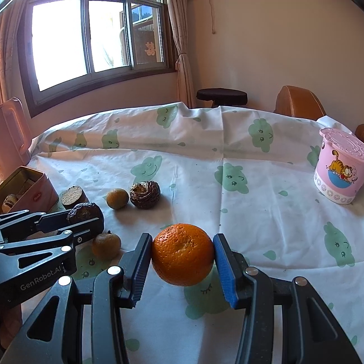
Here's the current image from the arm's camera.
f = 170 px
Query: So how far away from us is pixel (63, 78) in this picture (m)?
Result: 0.932m, roughly.
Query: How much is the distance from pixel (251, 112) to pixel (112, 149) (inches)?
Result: 10.7in
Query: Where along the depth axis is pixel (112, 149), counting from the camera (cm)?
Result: It's roughly 30.8cm from the lens.
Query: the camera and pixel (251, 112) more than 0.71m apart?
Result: no
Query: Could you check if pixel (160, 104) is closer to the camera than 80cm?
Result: no
